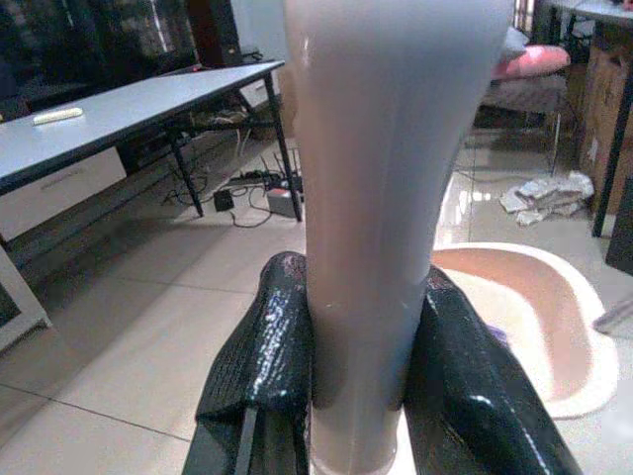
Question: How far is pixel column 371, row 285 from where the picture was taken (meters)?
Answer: It's roughly 0.061 meters from the lens.

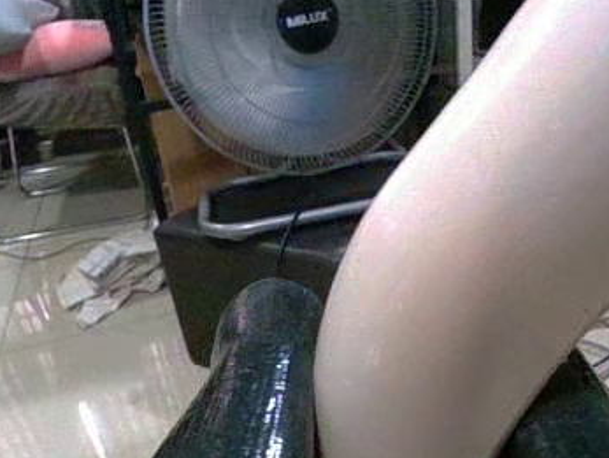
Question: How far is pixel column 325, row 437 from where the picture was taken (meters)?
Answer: It's roughly 0.067 meters from the lens.

